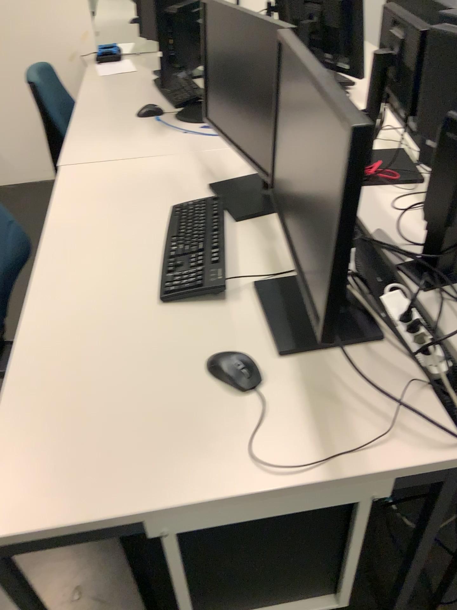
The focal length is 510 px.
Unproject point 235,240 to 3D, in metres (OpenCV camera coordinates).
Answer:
(0.02, -0.16, 1.38)

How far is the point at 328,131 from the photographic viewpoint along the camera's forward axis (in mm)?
677

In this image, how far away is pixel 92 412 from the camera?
3.05ft

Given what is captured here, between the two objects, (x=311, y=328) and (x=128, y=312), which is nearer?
(x=311, y=328)

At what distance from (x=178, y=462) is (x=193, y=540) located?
244mm

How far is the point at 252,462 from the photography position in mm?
829

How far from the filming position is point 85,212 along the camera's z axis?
61.3 inches

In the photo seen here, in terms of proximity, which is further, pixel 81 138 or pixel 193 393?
pixel 81 138

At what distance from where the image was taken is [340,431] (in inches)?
34.4

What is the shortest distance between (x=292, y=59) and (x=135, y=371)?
665 millimetres

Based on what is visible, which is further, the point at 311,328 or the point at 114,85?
the point at 114,85

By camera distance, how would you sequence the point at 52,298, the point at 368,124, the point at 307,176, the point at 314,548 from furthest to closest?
the point at 52,298 → the point at 314,548 → the point at 307,176 → the point at 368,124

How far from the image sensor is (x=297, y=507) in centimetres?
86

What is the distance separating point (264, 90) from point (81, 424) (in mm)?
836

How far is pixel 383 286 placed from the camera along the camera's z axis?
1.18 meters

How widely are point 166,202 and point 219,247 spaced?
15.6 inches

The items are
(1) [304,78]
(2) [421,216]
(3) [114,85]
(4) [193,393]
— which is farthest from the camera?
(3) [114,85]

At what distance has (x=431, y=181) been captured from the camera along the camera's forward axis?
1209mm

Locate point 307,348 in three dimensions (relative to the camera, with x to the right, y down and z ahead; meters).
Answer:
(0.14, 0.09, 0.89)

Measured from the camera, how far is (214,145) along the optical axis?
1950 mm

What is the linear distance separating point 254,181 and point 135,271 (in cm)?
53

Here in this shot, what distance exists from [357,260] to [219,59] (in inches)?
29.8

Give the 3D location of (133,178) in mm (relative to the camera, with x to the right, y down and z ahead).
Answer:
(-325, -413, 1745)
